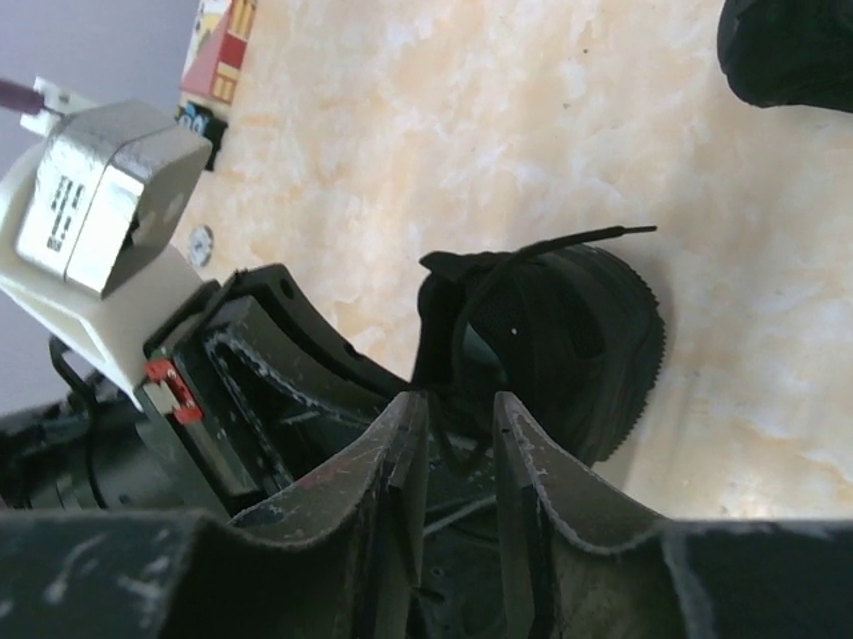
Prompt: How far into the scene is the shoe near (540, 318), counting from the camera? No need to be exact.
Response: 22 centimetres

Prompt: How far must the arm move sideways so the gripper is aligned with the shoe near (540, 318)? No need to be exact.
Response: Right: 3 centimetres

